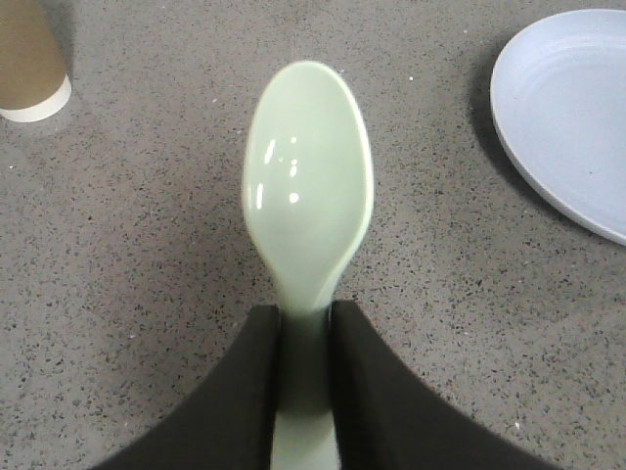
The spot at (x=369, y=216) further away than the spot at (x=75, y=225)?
No
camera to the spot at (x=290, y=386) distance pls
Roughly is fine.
4 inches
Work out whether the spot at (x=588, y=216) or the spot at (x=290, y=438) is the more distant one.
The spot at (x=588, y=216)
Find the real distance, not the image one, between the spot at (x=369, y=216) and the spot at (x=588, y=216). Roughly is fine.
10 inches
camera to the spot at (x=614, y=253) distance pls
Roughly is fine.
12 inches
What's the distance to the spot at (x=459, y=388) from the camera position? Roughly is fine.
11 inches
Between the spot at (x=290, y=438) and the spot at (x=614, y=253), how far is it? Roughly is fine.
12 inches
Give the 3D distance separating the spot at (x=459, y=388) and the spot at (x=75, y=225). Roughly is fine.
10 inches
